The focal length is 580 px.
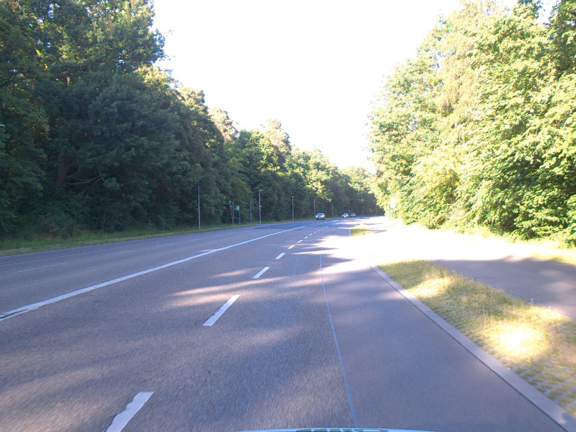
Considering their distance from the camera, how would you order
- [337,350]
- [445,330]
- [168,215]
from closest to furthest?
[337,350]
[445,330]
[168,215]

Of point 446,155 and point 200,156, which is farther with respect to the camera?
point 200,156

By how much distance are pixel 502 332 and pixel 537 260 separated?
12.0 metres

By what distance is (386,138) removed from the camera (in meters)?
57.4

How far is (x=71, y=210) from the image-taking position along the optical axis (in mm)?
39033

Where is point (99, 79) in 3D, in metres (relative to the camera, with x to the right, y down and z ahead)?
(-11.46, -7.97, 35.93)

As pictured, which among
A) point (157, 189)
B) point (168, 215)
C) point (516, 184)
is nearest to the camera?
point (516, 184)

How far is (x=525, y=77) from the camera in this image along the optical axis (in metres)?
19.1

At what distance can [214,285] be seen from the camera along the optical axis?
40.7ft

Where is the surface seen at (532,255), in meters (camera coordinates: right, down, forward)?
(8.55, 1.30, 20.03)

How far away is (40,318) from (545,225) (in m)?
20.3

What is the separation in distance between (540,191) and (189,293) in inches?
664

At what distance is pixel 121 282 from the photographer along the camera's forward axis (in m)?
12.9

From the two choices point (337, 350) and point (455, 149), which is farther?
point (455, 149)

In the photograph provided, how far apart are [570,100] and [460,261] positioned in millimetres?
7582

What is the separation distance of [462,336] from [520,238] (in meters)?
20.3

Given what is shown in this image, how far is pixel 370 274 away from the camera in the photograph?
49.3ft

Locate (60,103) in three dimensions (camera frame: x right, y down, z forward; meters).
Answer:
(-13.54, -6.41, 35.20)

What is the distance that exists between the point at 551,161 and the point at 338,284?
12840 millimetres

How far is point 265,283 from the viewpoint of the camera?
12.9m

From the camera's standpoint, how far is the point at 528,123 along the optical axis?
19.8 meters

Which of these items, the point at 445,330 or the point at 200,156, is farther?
the point at 200,156

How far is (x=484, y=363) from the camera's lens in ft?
19.7
